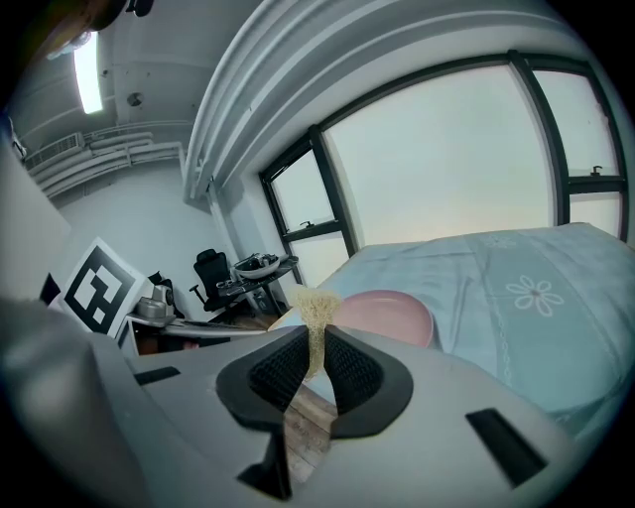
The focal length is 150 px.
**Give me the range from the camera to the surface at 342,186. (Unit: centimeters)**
It's 116.3 cm away.

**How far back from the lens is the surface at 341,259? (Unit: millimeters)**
I'd say 1411 mm.

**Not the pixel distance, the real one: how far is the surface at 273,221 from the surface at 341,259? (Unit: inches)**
About 35.6 in apart.

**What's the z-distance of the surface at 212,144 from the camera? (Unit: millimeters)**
About 972 mm from the camera.

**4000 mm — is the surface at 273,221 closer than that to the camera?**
Yes.

